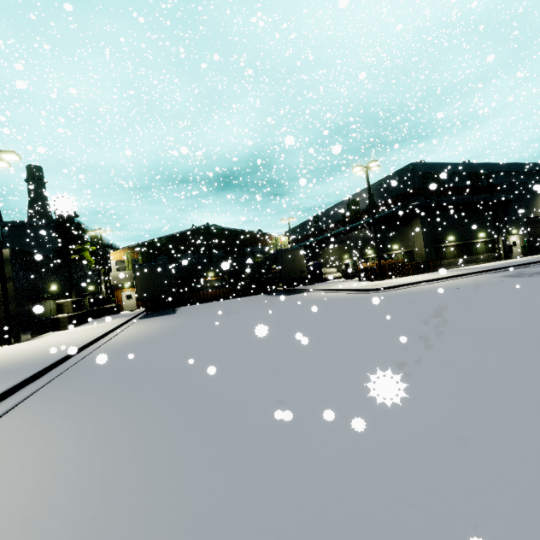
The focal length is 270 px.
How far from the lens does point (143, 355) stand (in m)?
8.83

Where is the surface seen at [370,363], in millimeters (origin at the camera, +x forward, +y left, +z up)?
(5364, -1973, -1841)

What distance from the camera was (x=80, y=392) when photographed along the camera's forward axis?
5972 mm

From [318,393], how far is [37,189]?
2596 inches

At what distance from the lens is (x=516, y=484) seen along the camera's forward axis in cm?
225

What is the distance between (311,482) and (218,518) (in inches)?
34.2

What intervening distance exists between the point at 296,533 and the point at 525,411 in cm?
300

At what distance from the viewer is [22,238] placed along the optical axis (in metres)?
44.4

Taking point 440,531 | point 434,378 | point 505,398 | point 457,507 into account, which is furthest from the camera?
point 434,378

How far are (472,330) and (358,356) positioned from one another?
319 cm

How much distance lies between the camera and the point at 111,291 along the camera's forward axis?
48.0m

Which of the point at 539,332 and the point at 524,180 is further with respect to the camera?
the point at 524,180

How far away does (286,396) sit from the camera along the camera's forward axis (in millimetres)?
4391

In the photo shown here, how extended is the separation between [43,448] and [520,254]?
42.4 metres

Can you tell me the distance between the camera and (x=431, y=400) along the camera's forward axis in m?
3.69

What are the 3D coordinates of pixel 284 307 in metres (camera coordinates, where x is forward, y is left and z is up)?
(16.48, -0.85, -2.25)

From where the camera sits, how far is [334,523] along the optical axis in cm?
212

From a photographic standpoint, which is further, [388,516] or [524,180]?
[524,180]

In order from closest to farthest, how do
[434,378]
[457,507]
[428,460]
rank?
[457,507]
[428,460]
[434,378]

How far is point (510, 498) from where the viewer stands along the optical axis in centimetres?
213

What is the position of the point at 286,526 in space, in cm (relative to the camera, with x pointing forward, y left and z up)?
(214, -13, -201)

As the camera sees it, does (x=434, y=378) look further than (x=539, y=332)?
No

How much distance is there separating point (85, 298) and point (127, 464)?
26892 millimetres
